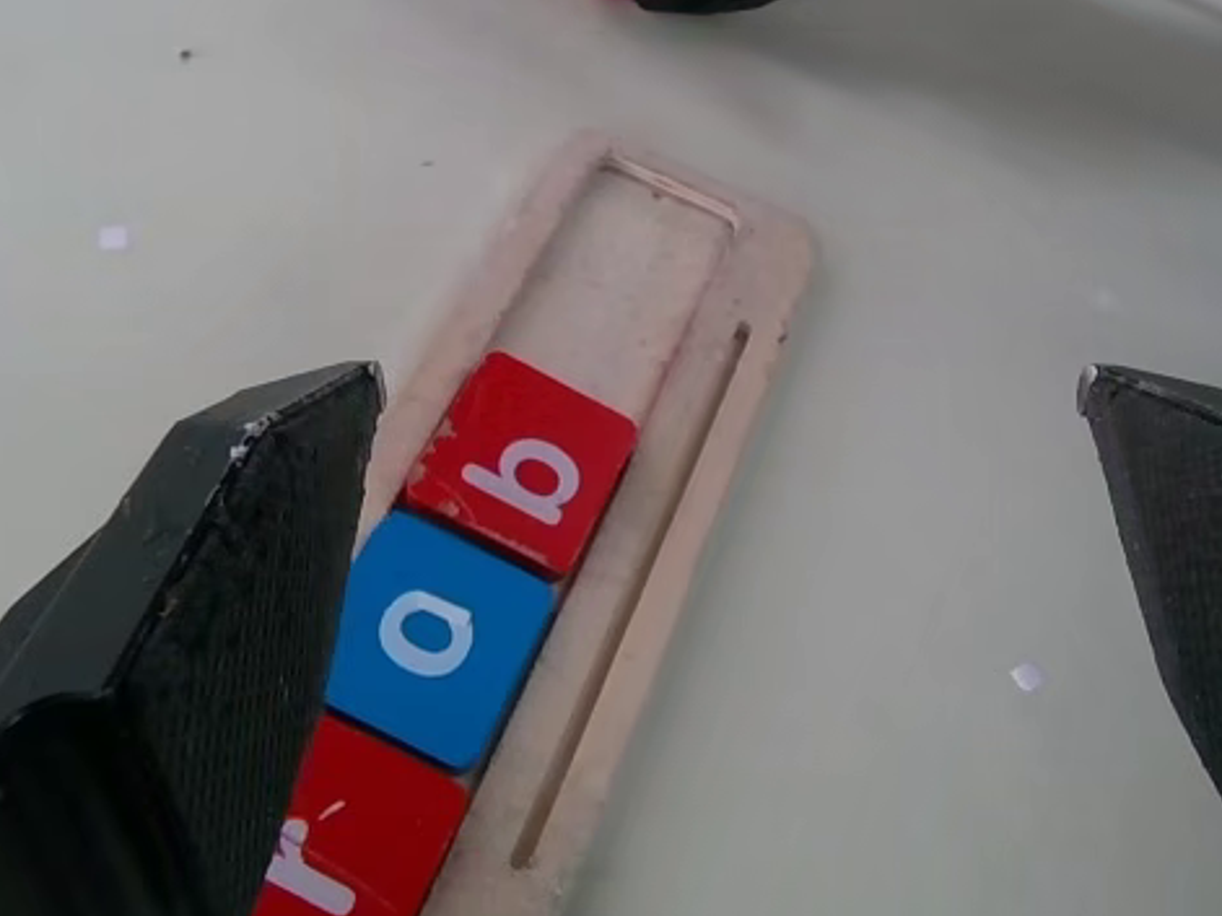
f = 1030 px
[request] Across, is the red letter block located at (522, 463) bigger than 7.1 cm? Return a boolean.
[reply] False
[request] distance from camera to the red letter block located at (522, 463)?
[reply] Around 17.4 cm
